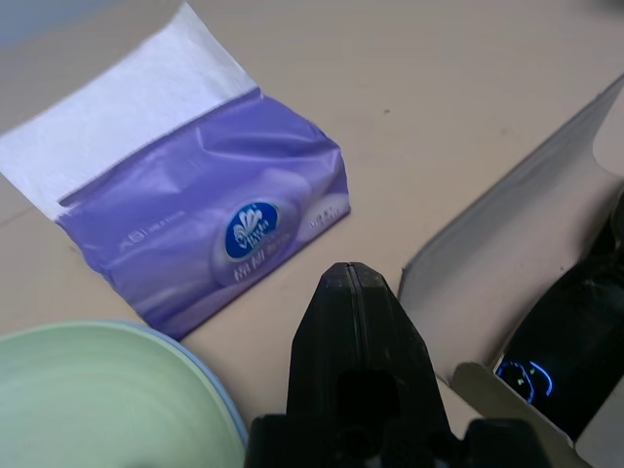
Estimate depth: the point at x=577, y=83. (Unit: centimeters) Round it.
26
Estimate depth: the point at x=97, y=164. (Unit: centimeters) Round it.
16
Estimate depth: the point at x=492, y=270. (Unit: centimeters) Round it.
17
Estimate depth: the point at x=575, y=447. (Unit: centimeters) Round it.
10
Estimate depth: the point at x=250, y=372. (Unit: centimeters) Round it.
16
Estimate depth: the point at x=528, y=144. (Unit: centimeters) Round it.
22
